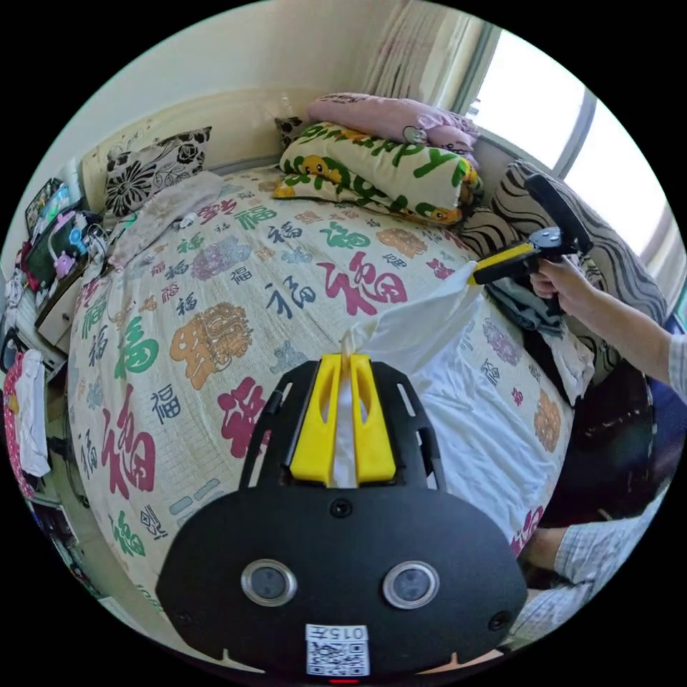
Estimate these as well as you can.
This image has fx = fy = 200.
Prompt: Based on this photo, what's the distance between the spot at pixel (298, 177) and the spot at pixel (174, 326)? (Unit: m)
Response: Estimated: 0.672 meters.

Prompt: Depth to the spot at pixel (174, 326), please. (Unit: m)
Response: The camera is 0.309 meters from the spot at pixel (174, 326).

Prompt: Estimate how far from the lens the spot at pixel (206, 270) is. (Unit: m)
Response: Close to 0.383 meters.

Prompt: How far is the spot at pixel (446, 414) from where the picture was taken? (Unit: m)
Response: That's 0.303 meters.

